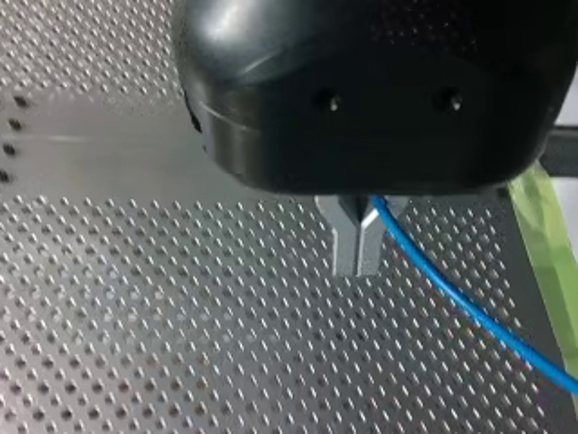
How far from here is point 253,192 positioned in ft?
1.809

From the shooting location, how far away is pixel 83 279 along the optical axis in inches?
19.08

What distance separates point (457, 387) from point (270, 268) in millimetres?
198

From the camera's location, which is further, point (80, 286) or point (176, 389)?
point (80, 286)

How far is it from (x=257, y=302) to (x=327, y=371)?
8.7cm

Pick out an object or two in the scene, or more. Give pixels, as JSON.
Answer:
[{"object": "blue cable", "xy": [472, 313]}]

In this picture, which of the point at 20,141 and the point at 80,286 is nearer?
the point at 80,286

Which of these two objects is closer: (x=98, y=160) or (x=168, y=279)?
(x=168, y=279)

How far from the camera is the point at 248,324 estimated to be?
0.480 metres

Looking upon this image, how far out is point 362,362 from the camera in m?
0.474

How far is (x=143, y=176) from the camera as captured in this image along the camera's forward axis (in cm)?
54.7

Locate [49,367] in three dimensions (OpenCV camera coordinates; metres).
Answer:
(-0.189, 0.120, 0.444)

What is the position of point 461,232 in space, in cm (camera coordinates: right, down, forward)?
(17.7, 1.6, 55.4)

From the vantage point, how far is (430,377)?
1.563ft

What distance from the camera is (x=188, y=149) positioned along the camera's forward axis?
1.868 ft

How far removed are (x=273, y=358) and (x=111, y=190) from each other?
8.80 inches

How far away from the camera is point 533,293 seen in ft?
1.737

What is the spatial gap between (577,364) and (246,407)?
31.2 centimetres
